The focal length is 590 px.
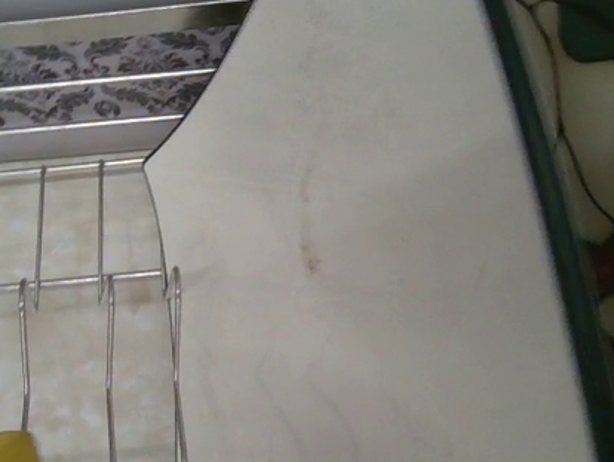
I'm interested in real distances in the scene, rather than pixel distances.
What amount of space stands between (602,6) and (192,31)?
173 mm

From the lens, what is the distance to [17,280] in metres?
0.30

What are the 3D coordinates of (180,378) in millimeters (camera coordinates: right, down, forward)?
(-63, 73, 287)

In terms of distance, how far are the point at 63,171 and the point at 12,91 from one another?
59mm

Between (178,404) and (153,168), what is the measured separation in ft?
0.39

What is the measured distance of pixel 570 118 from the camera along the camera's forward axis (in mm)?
120

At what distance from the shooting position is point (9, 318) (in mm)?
296

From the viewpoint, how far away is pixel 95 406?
28.3cm

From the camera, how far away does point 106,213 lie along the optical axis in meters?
0.31

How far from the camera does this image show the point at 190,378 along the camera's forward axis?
285 mm

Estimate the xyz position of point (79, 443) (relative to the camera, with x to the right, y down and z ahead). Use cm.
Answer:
(-11.0, 10.3, 27.7)

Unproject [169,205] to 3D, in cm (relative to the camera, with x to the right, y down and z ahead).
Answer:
(-6.8, -1.3, 28.9)

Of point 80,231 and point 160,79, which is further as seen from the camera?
point 80,231

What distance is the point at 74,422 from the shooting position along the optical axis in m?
0.28

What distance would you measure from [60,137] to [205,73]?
0.09m

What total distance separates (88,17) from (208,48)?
5.1cm

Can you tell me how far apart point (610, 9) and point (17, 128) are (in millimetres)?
274

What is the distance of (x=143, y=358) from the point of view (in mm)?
291

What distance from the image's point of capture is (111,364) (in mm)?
289

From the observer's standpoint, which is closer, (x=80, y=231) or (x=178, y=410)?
(x=178, y=410)
